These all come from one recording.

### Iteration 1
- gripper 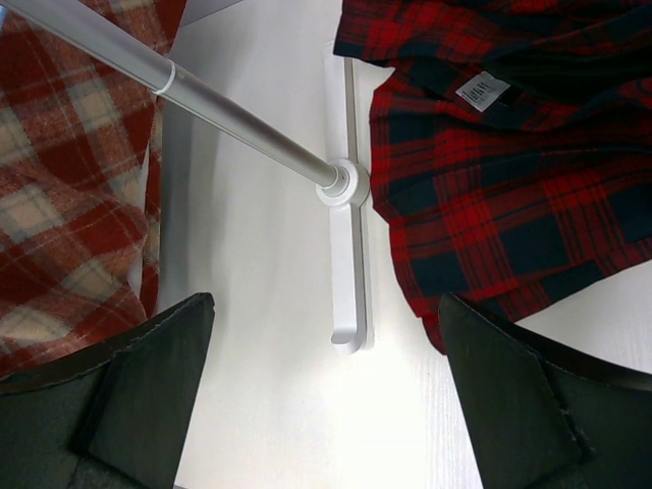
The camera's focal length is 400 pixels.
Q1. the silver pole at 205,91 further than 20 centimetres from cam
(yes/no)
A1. Yes

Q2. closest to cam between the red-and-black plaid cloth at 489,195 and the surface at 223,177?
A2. The red-and-black plaid cloth at 489,195 is nearer the lens.

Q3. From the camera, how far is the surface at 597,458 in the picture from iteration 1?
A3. Close to 6.4 centimetres.

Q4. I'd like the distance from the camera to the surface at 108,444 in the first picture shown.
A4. 7.9 centimetres from the camera.


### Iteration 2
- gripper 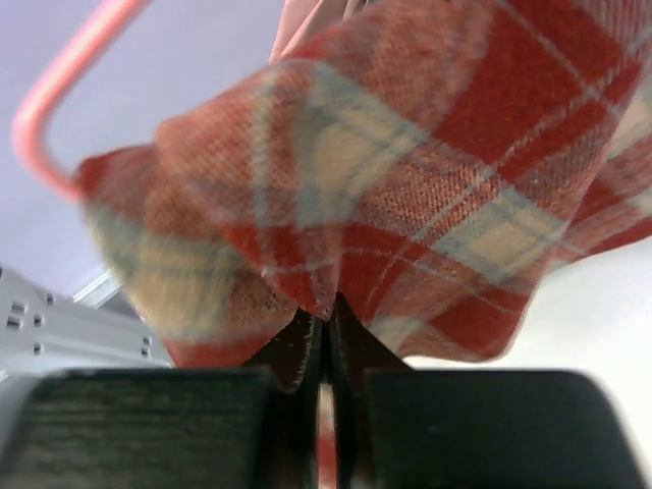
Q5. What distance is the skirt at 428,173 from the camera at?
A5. Somewhere near 13.5 centimetres.


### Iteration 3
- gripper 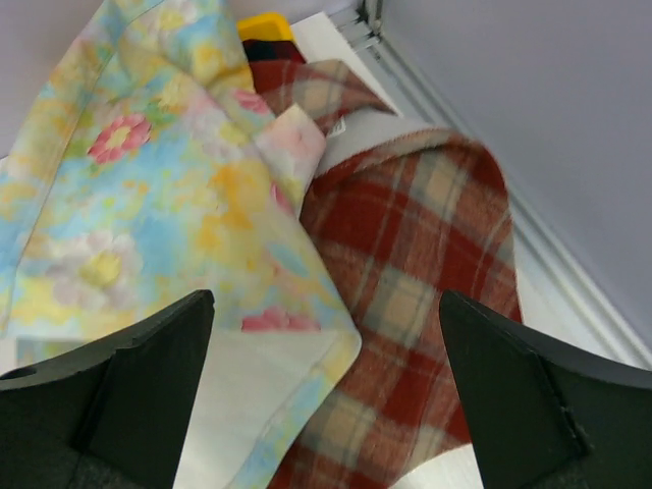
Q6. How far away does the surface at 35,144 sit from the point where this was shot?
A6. I'd say 24.5 centimetres.

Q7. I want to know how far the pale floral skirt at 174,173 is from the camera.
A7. Around 23.9 centimetres.

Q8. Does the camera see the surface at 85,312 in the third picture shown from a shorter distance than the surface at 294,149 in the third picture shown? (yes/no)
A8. Yes

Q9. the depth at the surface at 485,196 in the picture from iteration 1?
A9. Approximately 32.3 centimetres.

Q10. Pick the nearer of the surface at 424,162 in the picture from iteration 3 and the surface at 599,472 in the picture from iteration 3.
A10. The surface at 599,472 in the picture from iteration 3 is nearer.

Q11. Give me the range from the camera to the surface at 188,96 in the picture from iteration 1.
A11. Estimated at 26.1 centimetres.

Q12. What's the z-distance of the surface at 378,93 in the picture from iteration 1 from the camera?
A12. Close to 37.8 centimetres.

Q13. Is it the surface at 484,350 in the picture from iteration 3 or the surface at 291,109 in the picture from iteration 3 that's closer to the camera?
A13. The surface at 484,350 in the picture from iteration 3, by the look of it.

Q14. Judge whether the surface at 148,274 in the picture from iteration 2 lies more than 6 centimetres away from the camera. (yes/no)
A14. Yes

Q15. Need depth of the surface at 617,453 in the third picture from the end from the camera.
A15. I'd estimate 6.0 centimetres.

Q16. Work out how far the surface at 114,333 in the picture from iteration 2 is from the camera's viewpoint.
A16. Somewhere near 31.0 centimetres.

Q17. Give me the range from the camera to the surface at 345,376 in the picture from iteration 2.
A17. I'd estimate 7.4 centimetres.

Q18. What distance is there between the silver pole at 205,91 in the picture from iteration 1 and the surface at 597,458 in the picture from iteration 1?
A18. The distance is about 28.1 centimetres.

